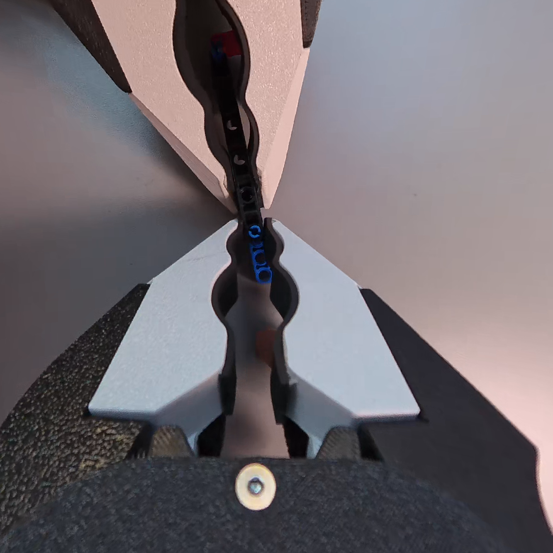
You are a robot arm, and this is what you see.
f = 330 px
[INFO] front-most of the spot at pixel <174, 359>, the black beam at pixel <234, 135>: The spot at pixel <174, 359>.
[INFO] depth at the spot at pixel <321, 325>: 85 millimeters.
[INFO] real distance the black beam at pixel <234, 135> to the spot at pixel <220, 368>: 107 millimeters.
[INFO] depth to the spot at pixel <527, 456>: 159 millimeters.
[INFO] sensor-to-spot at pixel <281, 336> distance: 81 millimeters.
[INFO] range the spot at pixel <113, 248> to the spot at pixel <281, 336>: 107 millimeters.
